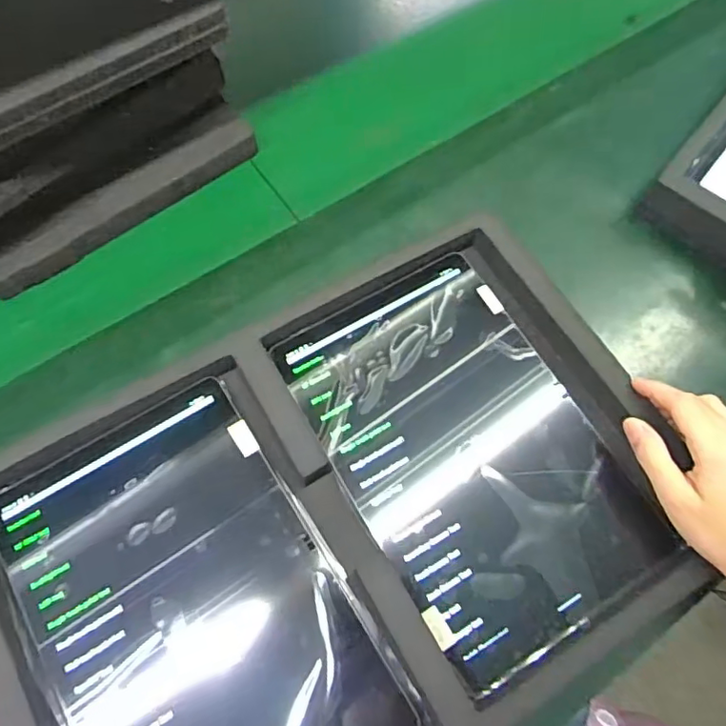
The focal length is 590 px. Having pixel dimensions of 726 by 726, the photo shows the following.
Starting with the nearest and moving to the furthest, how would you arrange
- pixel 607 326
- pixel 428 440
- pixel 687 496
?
pixel 687 496
pixel 428 440
pixel 607 326

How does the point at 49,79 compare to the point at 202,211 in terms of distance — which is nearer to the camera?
the point at 49,79

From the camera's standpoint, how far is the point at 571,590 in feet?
1.21

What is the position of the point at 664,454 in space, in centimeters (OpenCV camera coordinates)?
(18.2, 5.6, 35.8)

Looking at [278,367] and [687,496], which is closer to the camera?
[687,496]

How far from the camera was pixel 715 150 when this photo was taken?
0.47 m

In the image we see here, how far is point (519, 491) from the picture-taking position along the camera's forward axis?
38.8 cm

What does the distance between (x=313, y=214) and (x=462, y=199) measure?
4.83 inches

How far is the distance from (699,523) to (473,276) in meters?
0.22

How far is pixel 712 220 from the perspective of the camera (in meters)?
0.45

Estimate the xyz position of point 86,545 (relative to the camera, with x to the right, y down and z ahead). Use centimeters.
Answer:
(-17.2, 11.3, 36.7)

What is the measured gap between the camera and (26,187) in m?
0.41

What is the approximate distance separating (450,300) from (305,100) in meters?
0.25

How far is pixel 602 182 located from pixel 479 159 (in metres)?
0.10

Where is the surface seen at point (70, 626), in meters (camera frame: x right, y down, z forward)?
(-0.173, 0.155, 0.348)

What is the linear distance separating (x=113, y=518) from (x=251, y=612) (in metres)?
0.10

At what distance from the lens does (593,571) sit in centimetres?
37.2

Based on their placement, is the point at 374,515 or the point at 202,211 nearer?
the point at 374,515

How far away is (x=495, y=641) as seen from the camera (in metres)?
0.36

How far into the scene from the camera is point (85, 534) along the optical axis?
0.37 metres

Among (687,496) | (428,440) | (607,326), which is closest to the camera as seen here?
(687,496)

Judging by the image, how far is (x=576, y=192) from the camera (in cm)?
48.9

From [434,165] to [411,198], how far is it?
4.1cm
